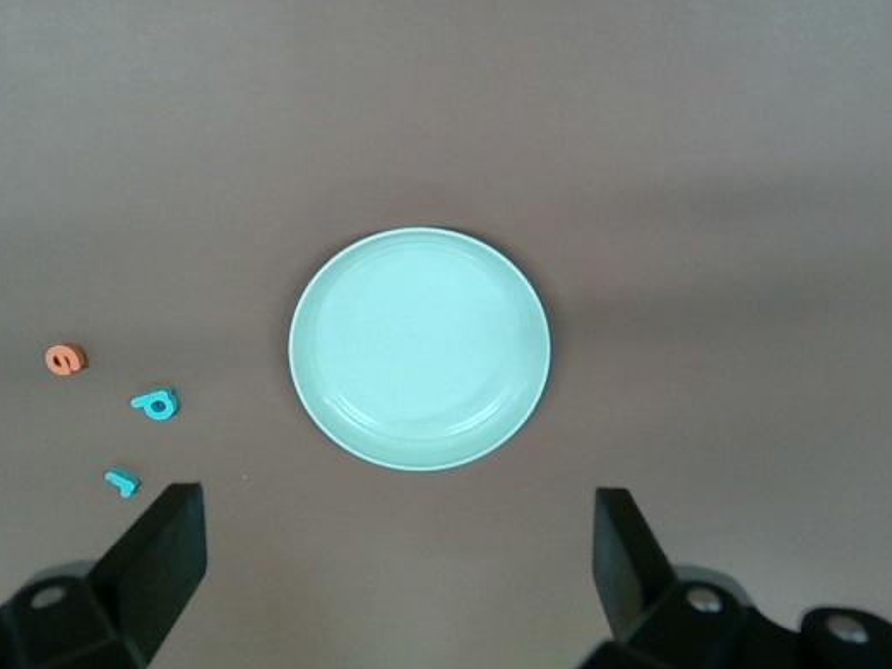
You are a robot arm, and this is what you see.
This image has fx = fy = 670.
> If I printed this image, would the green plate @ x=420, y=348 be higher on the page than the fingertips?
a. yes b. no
a
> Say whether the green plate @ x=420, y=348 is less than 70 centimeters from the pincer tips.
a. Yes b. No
a
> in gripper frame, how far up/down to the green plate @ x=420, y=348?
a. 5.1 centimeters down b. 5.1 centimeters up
a
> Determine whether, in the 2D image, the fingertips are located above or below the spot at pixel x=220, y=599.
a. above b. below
a
